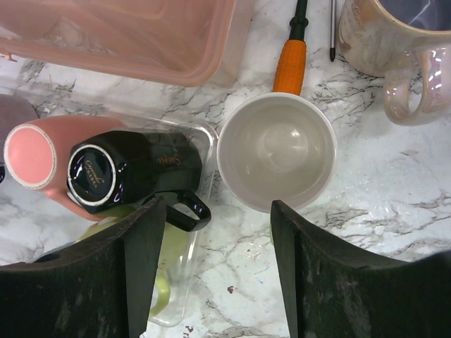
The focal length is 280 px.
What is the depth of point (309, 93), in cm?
27.0
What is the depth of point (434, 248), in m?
0.258
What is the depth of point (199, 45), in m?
0.168
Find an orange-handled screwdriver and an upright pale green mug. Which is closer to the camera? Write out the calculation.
Orange-handled screwdriver: pixel (289, 63), depth ≈ 25.0 cm
Upright pale green mug: pixel (276, 151), depth ≈ 28.0 cm
Depths: 25.0 < 28.0
Closer to the camera: orange-handled screwdriver
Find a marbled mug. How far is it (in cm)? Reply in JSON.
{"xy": [394, 42], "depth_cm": 17.0}
